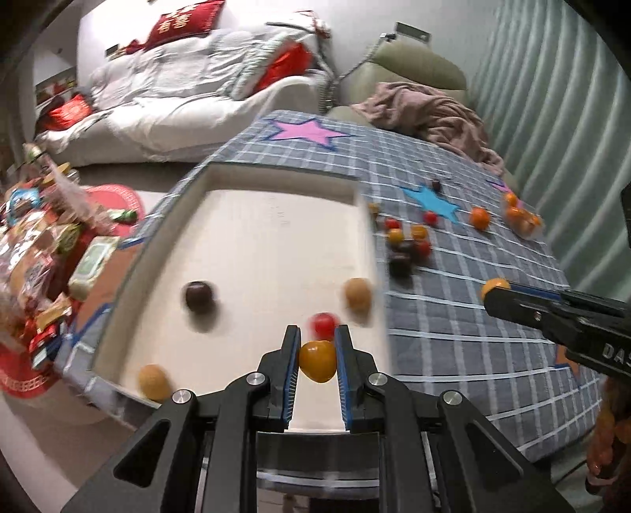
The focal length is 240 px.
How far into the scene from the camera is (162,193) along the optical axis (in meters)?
1.126

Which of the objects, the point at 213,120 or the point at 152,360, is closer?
the point at 152,360

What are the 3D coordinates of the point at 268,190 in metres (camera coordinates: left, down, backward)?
(0.065, -0.105, -0.305)

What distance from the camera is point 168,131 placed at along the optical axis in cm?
93.0

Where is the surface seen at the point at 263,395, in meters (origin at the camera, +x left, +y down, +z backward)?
(0.019, 0.044, -0.075)

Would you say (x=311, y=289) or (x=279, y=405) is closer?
(x=279, y=405)

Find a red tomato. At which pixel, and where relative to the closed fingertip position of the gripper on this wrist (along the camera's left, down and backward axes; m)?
[324, 322], offset (-0.005, 0.004, -0.044)

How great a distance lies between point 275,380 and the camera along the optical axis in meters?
0.081

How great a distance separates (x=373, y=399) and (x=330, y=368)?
1.38 inches

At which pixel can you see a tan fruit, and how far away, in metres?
(155, 381), 0.123 metres

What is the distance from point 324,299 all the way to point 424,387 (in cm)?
11.6

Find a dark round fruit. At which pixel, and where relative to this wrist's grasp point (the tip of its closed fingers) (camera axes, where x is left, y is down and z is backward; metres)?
[199,297], offset (0.090, -0.014, -0.038)

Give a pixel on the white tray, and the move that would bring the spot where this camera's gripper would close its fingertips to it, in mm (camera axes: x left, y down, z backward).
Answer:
(252, 245), offset (66, -60, -109)

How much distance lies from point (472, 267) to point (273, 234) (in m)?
0.257

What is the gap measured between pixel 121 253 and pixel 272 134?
39.0 centimetres

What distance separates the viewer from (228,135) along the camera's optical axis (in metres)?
0.949

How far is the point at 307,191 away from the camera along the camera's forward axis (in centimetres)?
31.4

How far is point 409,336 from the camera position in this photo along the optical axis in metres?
0.201

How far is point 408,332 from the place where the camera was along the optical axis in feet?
0.668

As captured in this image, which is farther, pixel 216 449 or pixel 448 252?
pixel 448 252

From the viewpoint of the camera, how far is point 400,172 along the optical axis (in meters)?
0.421

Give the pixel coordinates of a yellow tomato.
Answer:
(318, 361)
